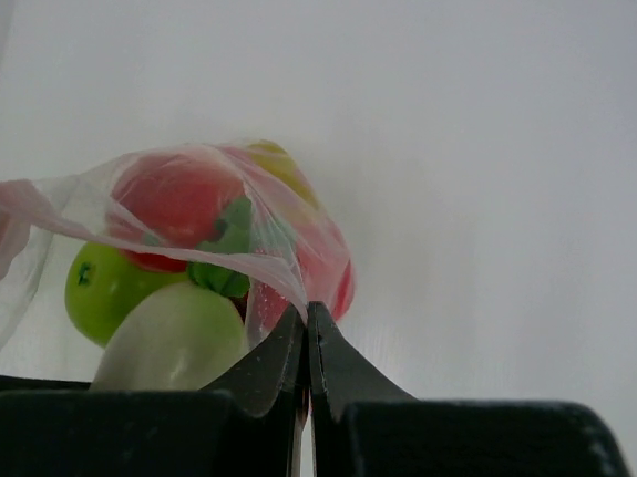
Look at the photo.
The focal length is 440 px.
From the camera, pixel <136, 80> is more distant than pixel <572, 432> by four hundred seven millimetres.
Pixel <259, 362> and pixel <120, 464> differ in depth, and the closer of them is pixel <120, 464>.
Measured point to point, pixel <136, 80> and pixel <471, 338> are four hundred twenty-nine millimetres apart.
